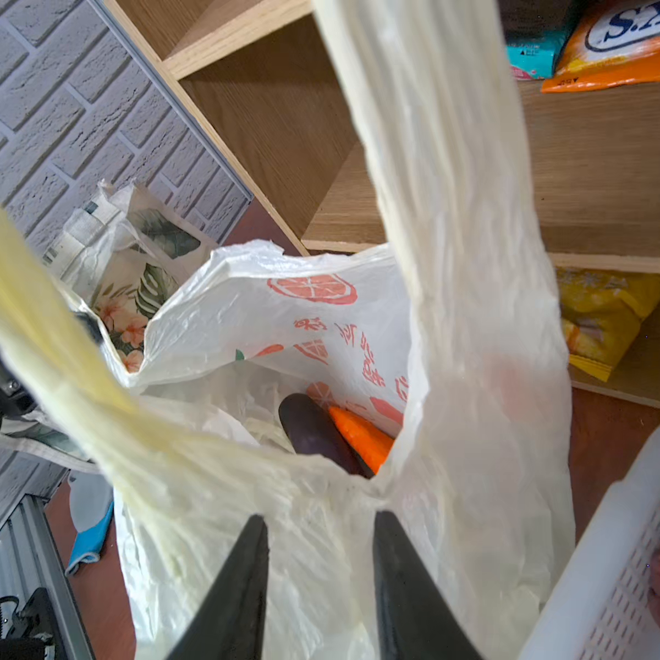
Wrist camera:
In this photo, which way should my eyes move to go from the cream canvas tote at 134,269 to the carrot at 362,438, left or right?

Right.

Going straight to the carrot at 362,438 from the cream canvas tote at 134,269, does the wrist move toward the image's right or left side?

Right.

